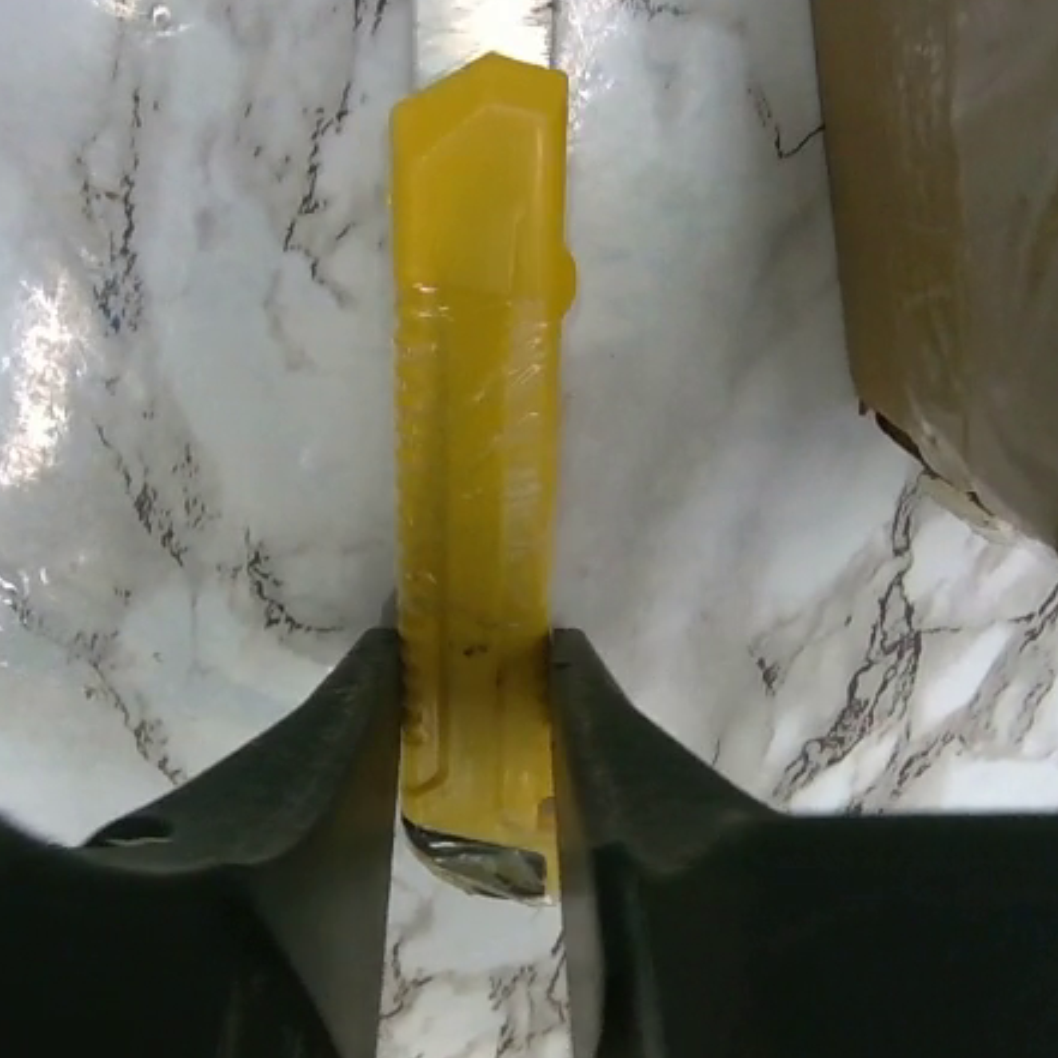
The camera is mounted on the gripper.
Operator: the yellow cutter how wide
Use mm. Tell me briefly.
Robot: Close to 22 mm.
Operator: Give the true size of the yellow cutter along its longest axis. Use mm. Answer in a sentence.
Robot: I'd put the yellow cutter at 126 mm.
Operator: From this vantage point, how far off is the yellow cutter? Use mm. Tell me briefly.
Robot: Roughly 126 mm.
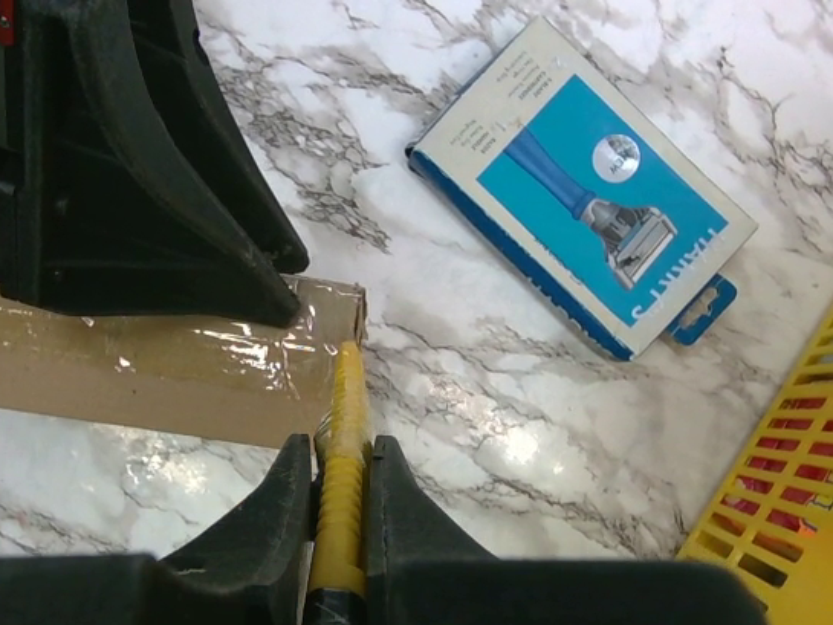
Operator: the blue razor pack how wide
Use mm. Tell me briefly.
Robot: Close to 121 mm.
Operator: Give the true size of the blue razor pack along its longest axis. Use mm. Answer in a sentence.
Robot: I'd put the blue razor pack at 213 mm.
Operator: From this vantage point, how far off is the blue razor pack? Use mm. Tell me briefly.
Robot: Roughly 369 mm.
